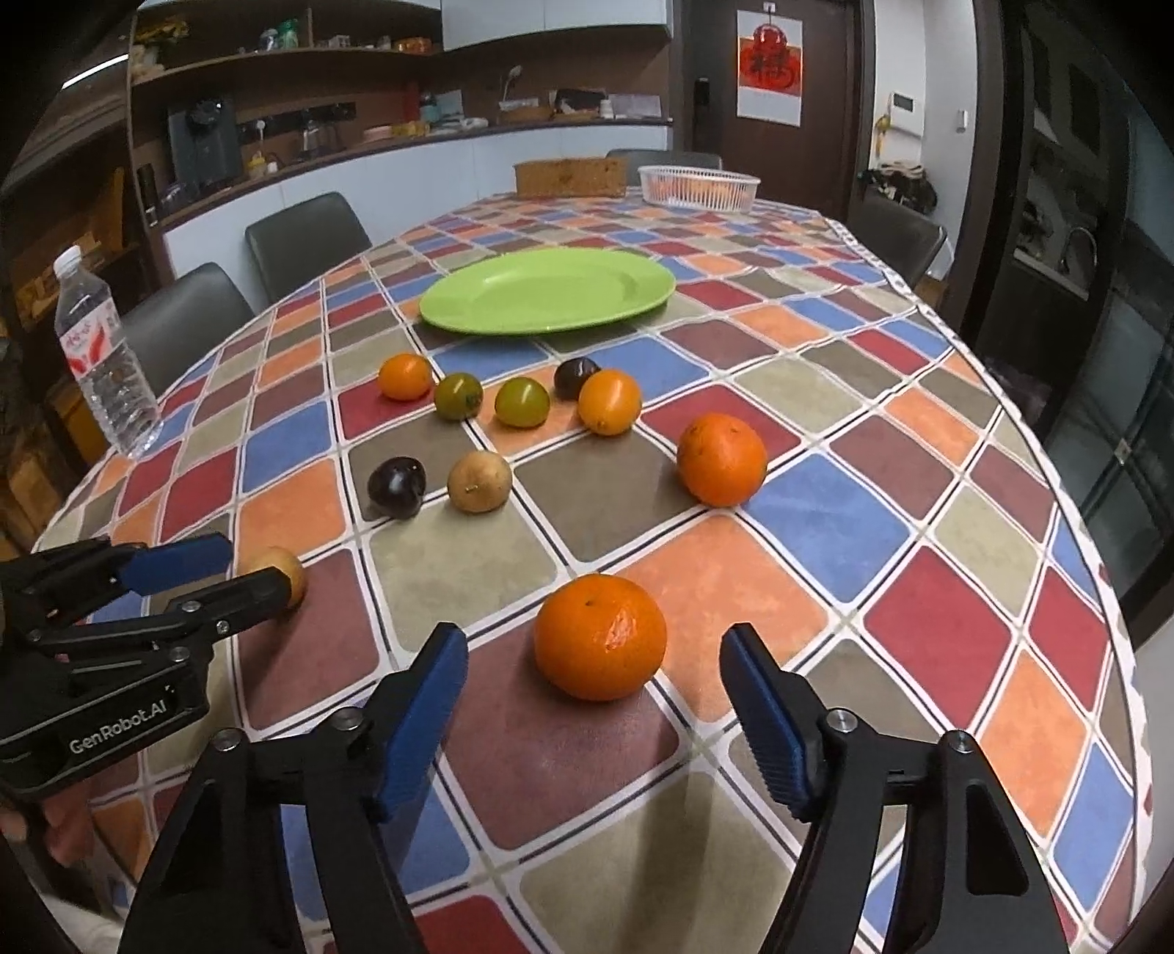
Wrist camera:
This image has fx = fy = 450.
Does the mandarin at [600, 635] measure wider than 90 millimeters across? No
what is distance between the white basket at [698, 187] and the dark plum at [396, 486]
Use mm. 858 millimeters
Tell me: the dark plum at [396, 486] or the mandarin at [600, 635], which is nearer the camera? The mandarin
